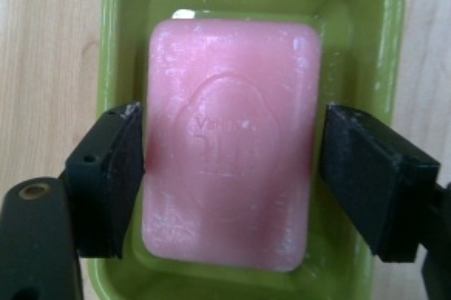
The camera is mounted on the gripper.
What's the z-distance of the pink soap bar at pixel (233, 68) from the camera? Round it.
approximately 8 centimetres
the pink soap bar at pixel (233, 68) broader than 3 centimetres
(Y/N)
Y
